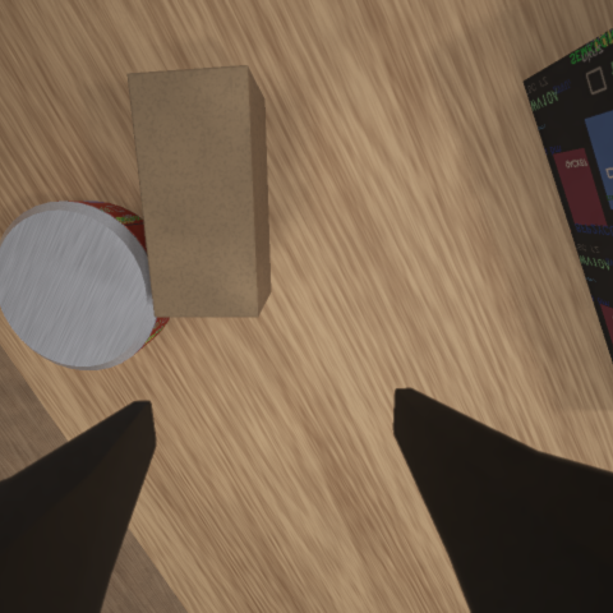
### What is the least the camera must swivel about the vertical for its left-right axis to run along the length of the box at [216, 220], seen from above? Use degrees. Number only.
89

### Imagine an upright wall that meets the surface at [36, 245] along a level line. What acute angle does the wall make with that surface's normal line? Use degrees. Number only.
0

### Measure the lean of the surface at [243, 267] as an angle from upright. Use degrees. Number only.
90

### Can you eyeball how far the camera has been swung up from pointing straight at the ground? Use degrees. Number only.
15

